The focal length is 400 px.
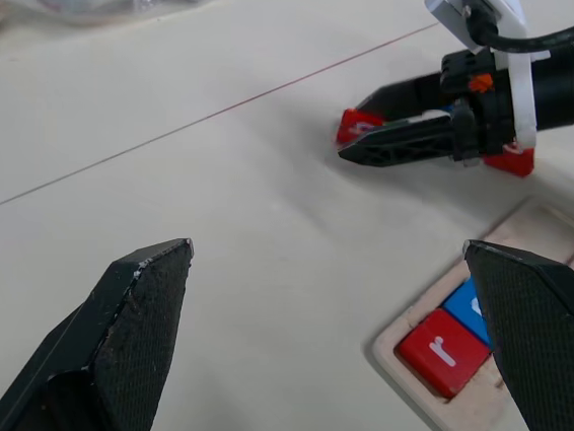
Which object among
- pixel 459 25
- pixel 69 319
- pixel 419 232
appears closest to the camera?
pixel 69 319

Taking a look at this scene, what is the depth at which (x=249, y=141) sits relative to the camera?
282 millimetres

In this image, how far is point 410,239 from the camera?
0.784 ft

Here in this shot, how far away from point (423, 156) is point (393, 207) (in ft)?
0.118

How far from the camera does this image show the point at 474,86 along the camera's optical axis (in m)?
0.214

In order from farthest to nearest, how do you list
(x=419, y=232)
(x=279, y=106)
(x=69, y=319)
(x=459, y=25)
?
(x=279, y=106) → (x=419, y=232) → (x=459, y=25) → (x=69, y=319)

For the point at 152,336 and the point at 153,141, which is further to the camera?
the point at 153,141

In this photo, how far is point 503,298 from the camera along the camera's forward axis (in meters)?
0.083

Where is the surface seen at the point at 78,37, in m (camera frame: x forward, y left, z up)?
(0.359, 0.186, 0.160)

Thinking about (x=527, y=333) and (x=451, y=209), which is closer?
(x=527, y=333)

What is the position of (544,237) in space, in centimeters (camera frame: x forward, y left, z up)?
(24.1, -15.8, -1.4)

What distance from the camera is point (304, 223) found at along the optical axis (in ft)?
0.795

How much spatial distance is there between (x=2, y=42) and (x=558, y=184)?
454 millimetres

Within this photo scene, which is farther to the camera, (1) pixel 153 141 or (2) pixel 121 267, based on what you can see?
(1) pixel 153 141

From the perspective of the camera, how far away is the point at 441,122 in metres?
0.225

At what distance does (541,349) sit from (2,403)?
0.086m

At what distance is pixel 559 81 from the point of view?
20.4 centimetres

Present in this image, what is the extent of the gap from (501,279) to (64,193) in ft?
0.779

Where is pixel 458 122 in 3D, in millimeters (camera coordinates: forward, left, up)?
(215, -93, 50)

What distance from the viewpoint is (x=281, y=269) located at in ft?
0.719

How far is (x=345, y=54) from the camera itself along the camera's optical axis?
0.354 metres

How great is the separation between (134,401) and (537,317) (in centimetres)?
7.3

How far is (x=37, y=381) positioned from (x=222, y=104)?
0.266 meters
